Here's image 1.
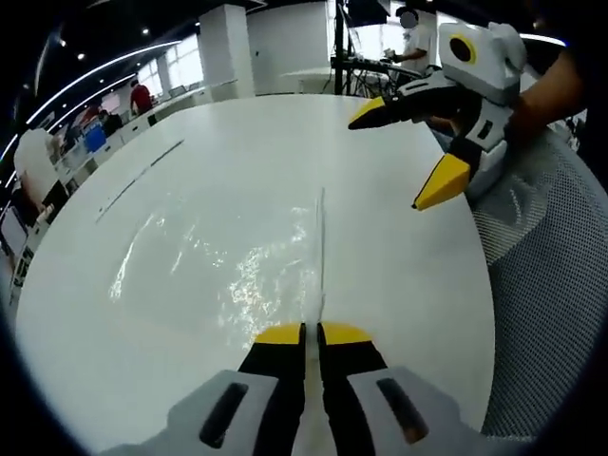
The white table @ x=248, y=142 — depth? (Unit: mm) It's roughly 341 mm from the lens.
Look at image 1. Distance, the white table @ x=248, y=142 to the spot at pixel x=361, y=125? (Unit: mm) The distance is about 241 mm.
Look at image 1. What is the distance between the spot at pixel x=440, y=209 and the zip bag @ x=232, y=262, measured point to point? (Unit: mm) I'd say 227 mm.
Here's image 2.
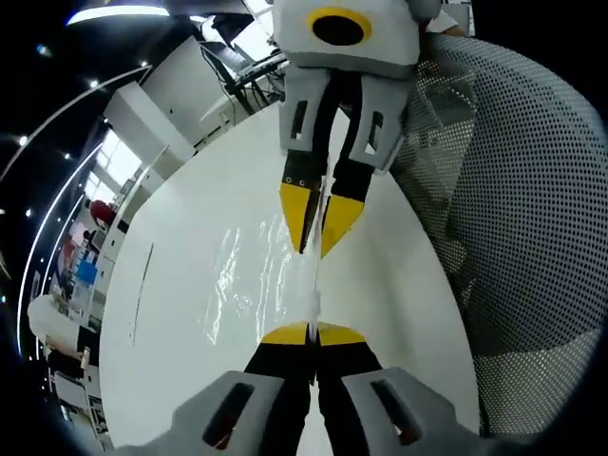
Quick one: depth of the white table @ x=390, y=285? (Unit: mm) Somewhere near 161 mm.
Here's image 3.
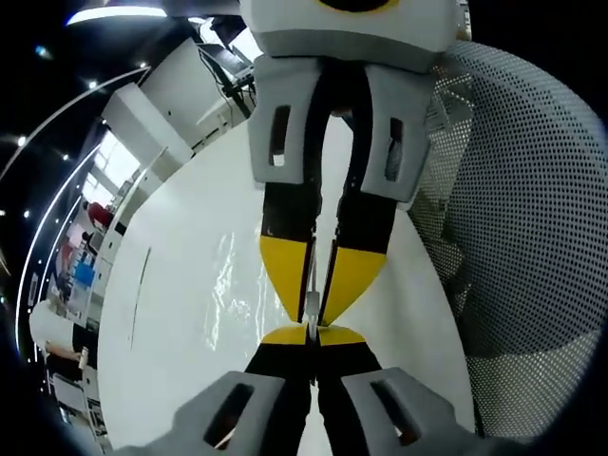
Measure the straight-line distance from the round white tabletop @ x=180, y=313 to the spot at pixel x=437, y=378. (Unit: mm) It comes to 344 mm.
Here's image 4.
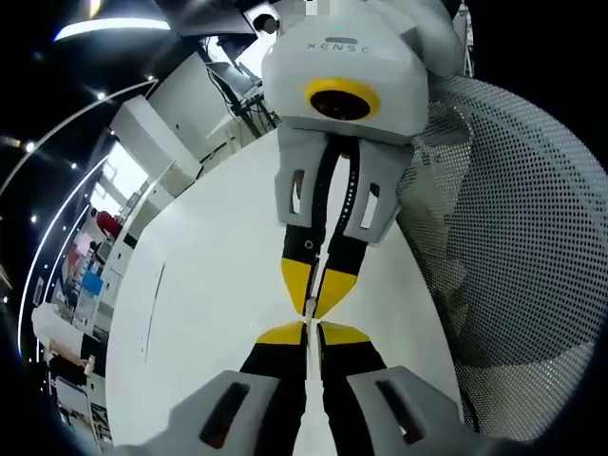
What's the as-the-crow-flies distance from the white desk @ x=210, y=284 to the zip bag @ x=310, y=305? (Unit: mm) Best guess: 269 mm.
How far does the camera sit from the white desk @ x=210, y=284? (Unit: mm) About 334 mm from the camera.
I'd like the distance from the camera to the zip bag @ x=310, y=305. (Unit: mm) About 145 mm.
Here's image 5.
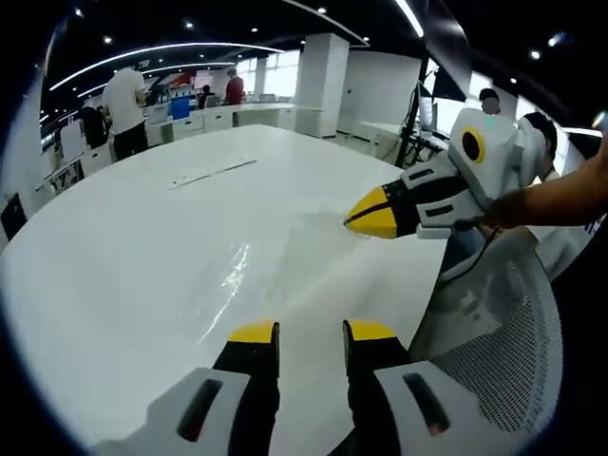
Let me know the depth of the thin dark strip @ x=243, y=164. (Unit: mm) I'd say 590 mm.
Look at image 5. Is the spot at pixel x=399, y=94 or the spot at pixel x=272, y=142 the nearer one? The closer one is the spot at pixel x=272, y=142.
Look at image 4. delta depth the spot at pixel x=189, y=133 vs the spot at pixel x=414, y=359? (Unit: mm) Roughly 3513 mm farther from the camera.
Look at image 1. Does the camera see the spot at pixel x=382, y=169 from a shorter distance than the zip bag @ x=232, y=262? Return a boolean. false
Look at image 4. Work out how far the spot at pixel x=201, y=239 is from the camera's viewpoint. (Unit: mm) I'd estimate 455 mm.
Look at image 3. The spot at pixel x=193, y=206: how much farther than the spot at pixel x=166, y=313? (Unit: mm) It's 158 mm deeper.
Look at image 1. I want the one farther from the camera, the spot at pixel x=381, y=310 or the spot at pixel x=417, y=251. The farther one is the spot at pixel x=417, y=251.
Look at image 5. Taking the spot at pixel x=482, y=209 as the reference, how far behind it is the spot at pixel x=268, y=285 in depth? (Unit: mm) by 129 mm
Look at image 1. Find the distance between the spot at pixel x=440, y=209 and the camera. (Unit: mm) It's roughly 198 mm from the lens.
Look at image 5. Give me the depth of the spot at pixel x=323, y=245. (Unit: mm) Looks like 332 mm.
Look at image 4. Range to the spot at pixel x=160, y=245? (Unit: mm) Somewhere near 614 mm.
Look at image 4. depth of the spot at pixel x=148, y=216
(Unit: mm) Depth: 2456 mm.
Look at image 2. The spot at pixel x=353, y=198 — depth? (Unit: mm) 127 mm, roughly.
